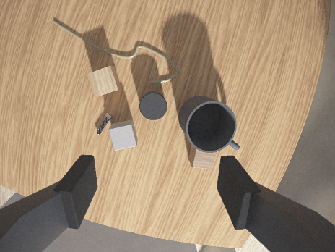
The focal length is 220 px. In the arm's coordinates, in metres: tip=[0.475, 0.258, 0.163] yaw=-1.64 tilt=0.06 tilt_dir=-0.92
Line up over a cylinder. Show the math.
Cylinder: at (153, 106)
Where the gripper would land: (150, 105)
Gap right in the image ≈ 0.005 m
Gap up in the image ≈ -0.001 m
Image right, in the arm's axes = (cos(yaw), sin(yaw)) = (cos(-1.64), sin(-1.64)) = (-0.069, -0.998)
Image up, in the arm's axes = (-sin(yaw), cos(yaw)) = (0.998, -0.069)
Move = gap right × image right + gap up × image up = 0.005 × (-0.069, -0.998) + (-0.001) × (0.998, -0.069) = (-0.001, -0.005) m
New position = tip + move = (0.475, 0.258) + (-0.001, -0.005) = (0.474, 0.253) m
Distance to move = √((-0.001)² + (-0.005)²) = 0.005 m
Lined up already (within 0.02 m)? 0.005 < 0.02, so yes
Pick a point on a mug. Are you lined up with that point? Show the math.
Mug: at (208, 124)
Where the gripper would land: (150, 105)
Gap right in the image ≈ 0.106 m
Gap up in the image ≈ -0.039 m
Image right, in the arm's axes = (cos(yaw), sin(yaw)) = (cos(-1.64), sin(-1.64)) = (-0.069, -0.998)
Image up, in the arm's axes = (-sin(yaw), cos(yaw)) = (0.998, -0.069)
Move = gap right × image right + gap up × image up = 0.106 × (-0.069, -0.998) + (-0.039) × (0.998, -0.069) = (-0.046, -0.103) m
New position = tip + move = (0.475, 0.258) + (-0.046, -0.103) = (0.429, 0.155) m
Distance to move = √((-0.046)² + (-0.103)²) = 0.113 m
Lined up (within 0.02 m)? 0.113 ≥ 0.02, so no
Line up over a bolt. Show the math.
Bolt: at (104, 122)
Where the gripper would land: (150, 105)
Gap right in the image ≈ -0.080 m
Gap up in the image ≈ -0.035 m
Image right, in the arm's axes = (cos(yaw), sin(yaw)) = (cos(-1.64), sin(-1.64)) = (-0.069, -0.998)
Image up, in the arm's axes = (-sin(yaw), cos(yaw)) = (0.998, -0.069)
Move = gap right × image right + gap up × image up = -0.080 × (-0.069, -0.998) + (-0.035) × (0.998, -0.069) = (-0.029, 0.082) m
New position = tip + move = (0.475, 0.258) + (-0.029, 0.082) = (0.446, 0.340) m
Distance to move = √((-0.029)² + 0.082²) = 0.087 m
Lined up already (within 0.02 m)? 0.087 ≥ 0.02, so no
